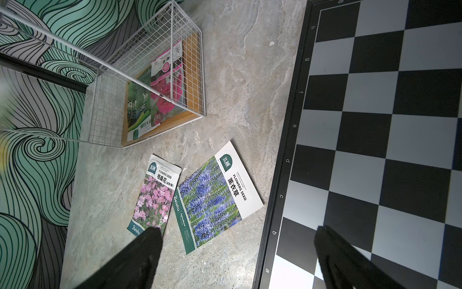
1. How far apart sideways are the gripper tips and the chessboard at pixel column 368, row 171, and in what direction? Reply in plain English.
12.7 centimeters to the right, more or less.
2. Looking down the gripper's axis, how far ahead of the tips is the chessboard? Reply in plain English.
Looks like 6.7 centimeters.
